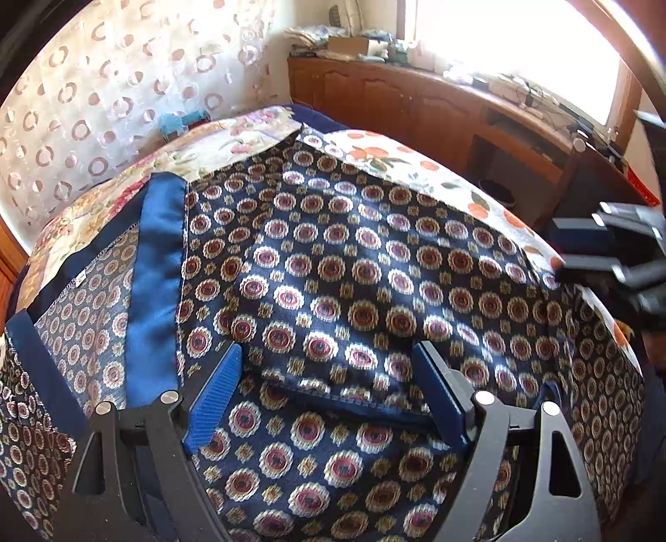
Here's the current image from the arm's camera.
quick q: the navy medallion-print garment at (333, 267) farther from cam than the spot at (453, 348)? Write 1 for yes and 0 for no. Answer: 1
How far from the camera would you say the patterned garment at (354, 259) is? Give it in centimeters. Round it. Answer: Roughly 13 centimeters from the viewpoint.
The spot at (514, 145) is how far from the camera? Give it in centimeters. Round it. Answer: Looks like 72 centimeters.
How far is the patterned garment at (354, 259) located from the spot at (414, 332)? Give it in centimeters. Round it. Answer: Around 5 centimeters.
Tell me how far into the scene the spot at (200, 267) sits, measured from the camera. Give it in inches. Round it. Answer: Roughly 5 inches.
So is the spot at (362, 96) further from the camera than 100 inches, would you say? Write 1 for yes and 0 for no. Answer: 0
